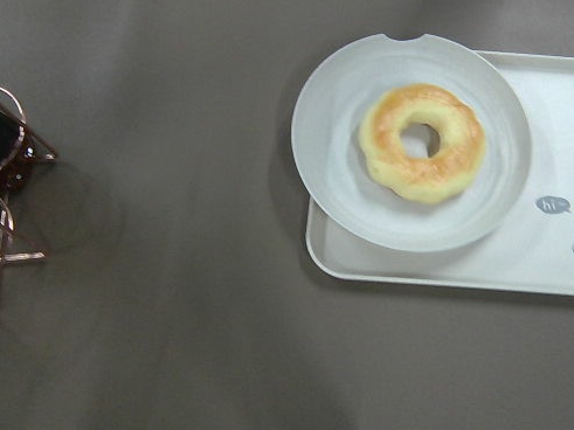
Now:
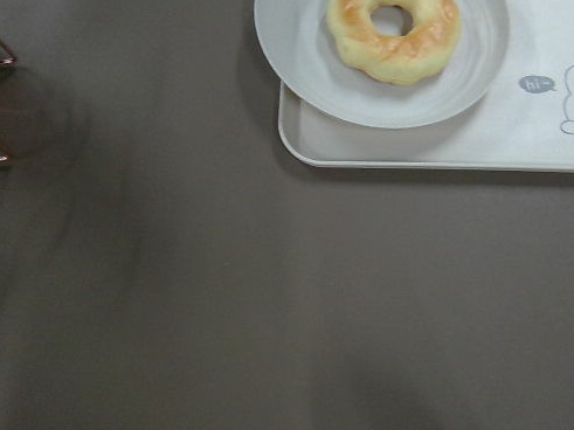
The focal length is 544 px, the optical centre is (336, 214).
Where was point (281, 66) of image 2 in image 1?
[311, 179]
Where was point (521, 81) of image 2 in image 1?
[539, 201]
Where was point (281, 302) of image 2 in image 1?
[302, 413]
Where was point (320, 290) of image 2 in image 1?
[341, 403]
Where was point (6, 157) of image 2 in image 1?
[42, 253]
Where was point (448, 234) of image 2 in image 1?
[463, 353]
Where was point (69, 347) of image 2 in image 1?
out of view
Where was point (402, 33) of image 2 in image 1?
[429, 153]
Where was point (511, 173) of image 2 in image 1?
[525, 294]
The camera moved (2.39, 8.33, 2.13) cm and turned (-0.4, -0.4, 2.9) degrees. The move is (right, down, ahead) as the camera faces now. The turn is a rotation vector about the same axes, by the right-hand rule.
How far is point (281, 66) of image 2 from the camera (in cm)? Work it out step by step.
In image 1: (311, 179)
Lens distortion: small
With the camera's turn undone = (311, 179) rotated by (0.4, 0.4, -2.9) degrees = (313, 176)
Parallax in y = 176 - 66 = 110 px
Pixels from centre = 176 - 214 = -38 px
Depth = (focal length * move down - pixels from centre * move ahead) / parallax = (544 * 8.33 - (-38) * 2.13) / 110 = (4531.52 - (-80.94)) / 110 = 4612.46 / 110 = 41.9 cm
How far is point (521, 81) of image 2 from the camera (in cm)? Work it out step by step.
In image 1: (539, 201)
Lens distortion: small
With the camera's turn undone = (539, 201) rotated by (0.4, 0.4, -2.9) degrees = (542, 187)
Parallax in y = 187 - 81 = 106 px
Pixels from centre = 187 - 214 = -27 px
Depth = (focal length * move down - pixels from centre * move ahead) / parallax = (544 * 8.33 - (-27) * 2.13) / 106 = (4531.52 - (-57.51)) / 106 = 4589.03 / 106 = 43.3 cm
